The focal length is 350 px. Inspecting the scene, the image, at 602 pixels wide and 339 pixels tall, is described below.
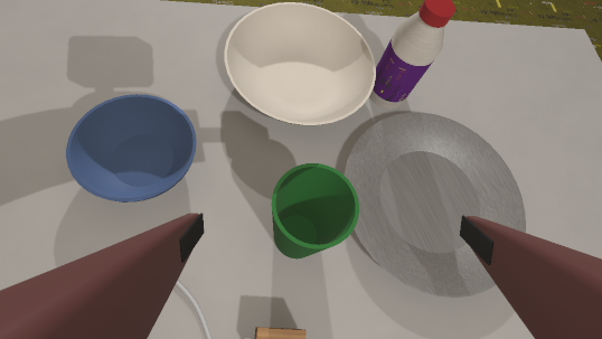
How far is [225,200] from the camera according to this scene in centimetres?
35.8

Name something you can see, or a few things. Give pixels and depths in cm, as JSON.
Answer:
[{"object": "bottle", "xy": [411, 52], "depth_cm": 34.7}, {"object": "cup", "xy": [312, 209], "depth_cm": 33.9}, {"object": "plate", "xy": [429, 200], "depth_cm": 38.9}, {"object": "bowl", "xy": [131, 148], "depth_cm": 36.1}]

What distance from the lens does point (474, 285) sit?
1.130 feet

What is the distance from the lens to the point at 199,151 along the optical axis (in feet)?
1.23

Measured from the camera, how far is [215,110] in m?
0.40

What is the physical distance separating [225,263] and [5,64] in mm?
318

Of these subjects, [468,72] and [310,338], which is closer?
[310,338]

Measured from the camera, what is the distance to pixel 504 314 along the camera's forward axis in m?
0.35

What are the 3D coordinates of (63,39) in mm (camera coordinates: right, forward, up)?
(-269, 404, 147)

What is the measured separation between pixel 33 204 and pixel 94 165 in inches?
2.47

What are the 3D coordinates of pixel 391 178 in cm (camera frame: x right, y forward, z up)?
(10.2, 39.2, -1.0)

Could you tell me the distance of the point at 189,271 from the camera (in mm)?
328

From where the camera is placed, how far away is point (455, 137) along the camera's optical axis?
417 millimetres

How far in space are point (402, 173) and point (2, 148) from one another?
406 mm

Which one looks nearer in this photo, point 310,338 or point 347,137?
point 310,338

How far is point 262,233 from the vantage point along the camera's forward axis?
0.35 metres

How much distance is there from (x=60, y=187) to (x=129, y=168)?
6.2 cm
